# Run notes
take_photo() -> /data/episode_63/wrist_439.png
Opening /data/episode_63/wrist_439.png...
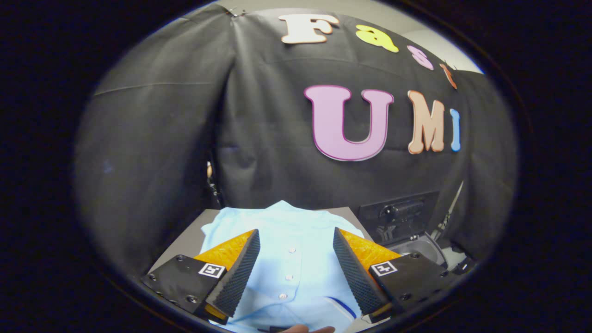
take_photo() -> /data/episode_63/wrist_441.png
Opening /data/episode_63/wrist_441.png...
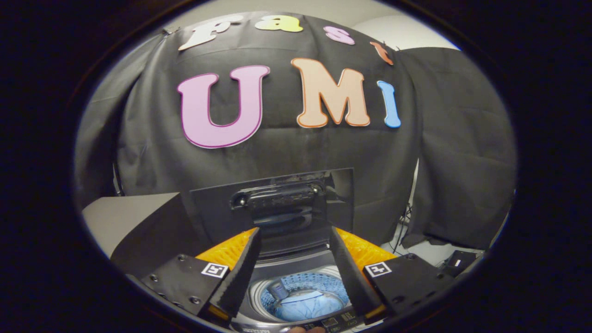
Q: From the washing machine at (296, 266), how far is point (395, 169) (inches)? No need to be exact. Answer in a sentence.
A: The distance of the washing machine at (296, 266) from point (395, 169) is about 26 inches.
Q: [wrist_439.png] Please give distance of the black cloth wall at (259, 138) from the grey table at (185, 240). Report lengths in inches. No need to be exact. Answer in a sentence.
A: The direct distance between the black cloth wall at (259, 138) and the grey table at (185, 240) works out to 16 inches.
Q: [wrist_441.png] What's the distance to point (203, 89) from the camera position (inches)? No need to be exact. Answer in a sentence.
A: Point (203, 89) sits 13 inches from the camera.
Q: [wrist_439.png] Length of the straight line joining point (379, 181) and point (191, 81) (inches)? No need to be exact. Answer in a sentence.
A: Point (379, 181) and point (191, 81) are 28 inches apart.
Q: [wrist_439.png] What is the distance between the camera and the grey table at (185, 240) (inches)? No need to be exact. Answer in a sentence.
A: The grey table at (185, 240) sits 8 inches from the camera.
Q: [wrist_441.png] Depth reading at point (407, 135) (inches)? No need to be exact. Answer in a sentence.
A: Looking through the camera, point (407, 135) is about 25 inches away.
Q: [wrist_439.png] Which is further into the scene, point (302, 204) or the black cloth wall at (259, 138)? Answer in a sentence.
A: Looking at point (302, 204) and the black cloth wall at (259, 138), the one further back is point (302, 204).
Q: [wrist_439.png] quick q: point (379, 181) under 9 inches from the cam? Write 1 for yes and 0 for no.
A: 0
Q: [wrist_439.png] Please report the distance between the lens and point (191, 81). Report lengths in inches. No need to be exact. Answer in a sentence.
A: The distance between the lens and point (191, 81) is 9 inches.
